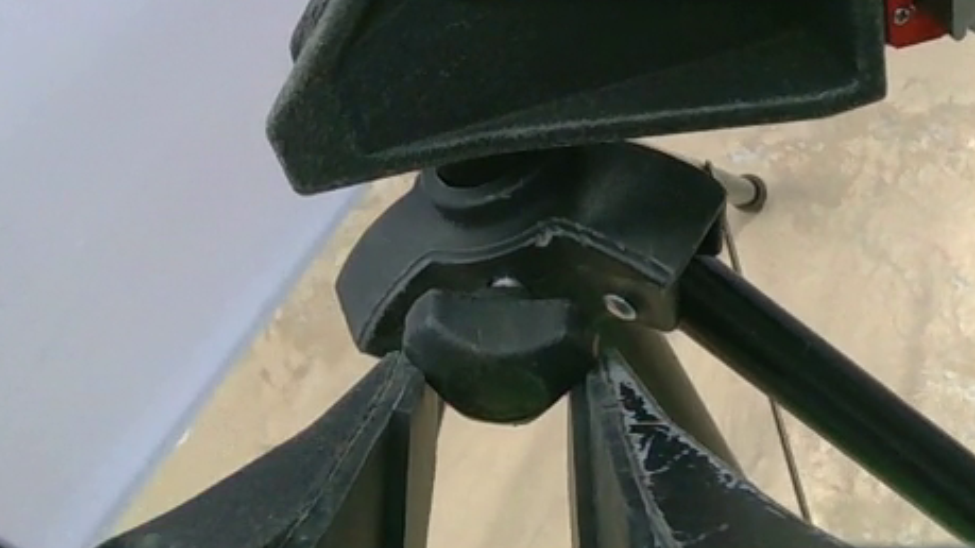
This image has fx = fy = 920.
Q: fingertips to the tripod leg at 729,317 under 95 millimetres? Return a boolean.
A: true
